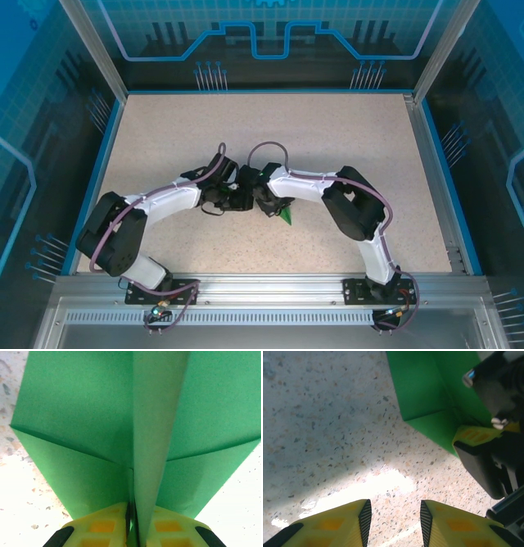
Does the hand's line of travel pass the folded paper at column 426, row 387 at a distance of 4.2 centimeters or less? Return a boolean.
false

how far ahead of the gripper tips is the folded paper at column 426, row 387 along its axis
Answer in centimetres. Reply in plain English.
Moving straight along its axis, the tool tip reaches the level of the folded paper at column 426, row 387 after 7.5 centimeters.

